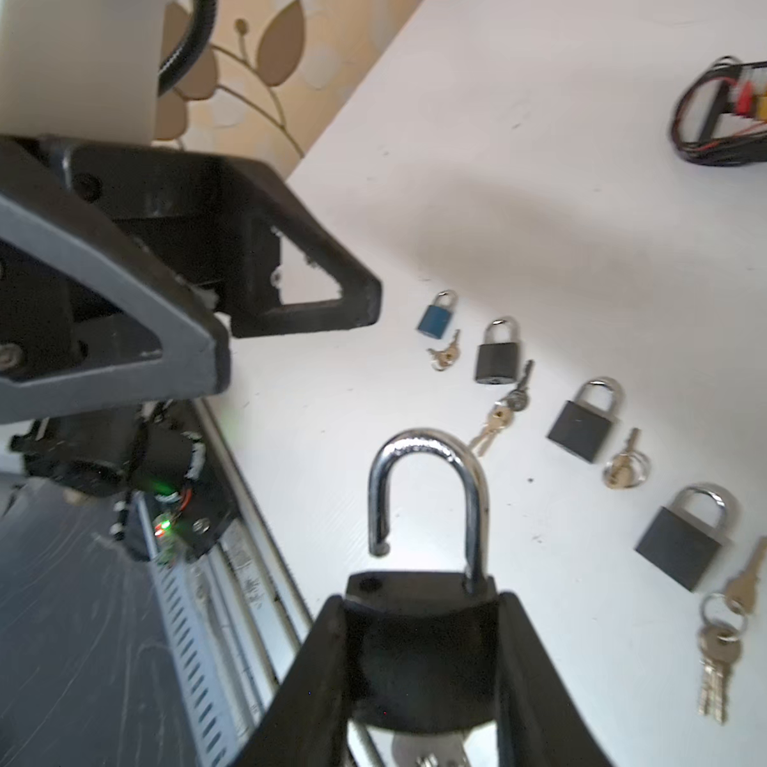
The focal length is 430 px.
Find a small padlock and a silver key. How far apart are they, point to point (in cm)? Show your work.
Small padlock: pixel (439, 310), depth ≈ 38.0 cm
Silver key: pixel (721, 648), depth ≈ 21.1 cm
Gap in the image plane ≈ 22.2 cm
Depth gap = 38.0 - 21.1 = 16.9 cm
Straight-line distance = sqrt(gap in the image plane^2 + depth gap^2) = sqrt(22.2^2 + 16.9^2) = 27.9 cm
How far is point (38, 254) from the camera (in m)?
0.094
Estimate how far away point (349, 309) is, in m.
0.152
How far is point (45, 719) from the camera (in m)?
0.436
